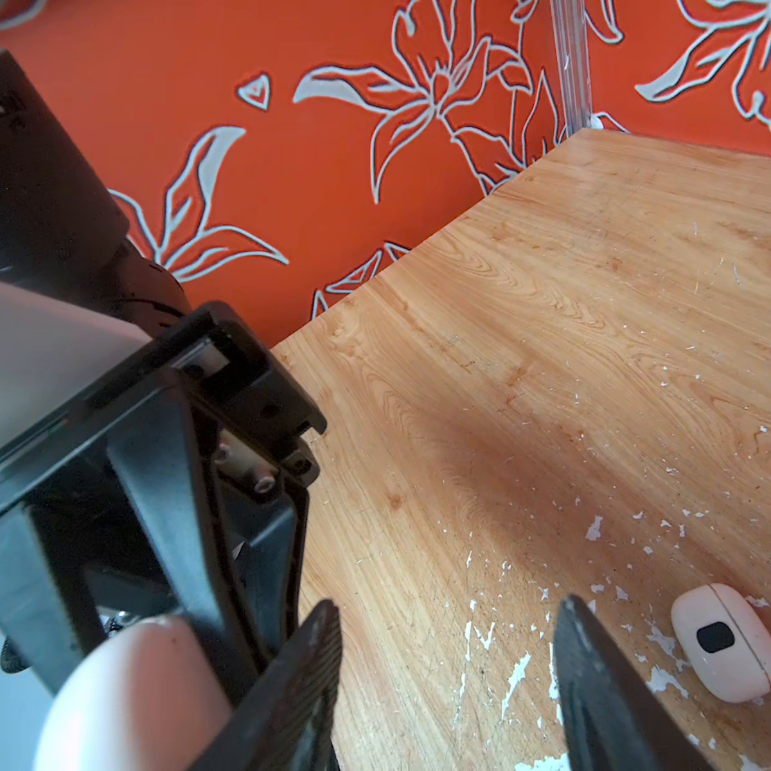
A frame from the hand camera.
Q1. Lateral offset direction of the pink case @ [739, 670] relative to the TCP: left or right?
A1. It's right for the pink case @ [739, 670].

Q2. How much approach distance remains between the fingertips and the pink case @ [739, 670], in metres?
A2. 0.08 metres forward.

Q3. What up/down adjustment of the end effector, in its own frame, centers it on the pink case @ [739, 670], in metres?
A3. Go 0.15 metres down.

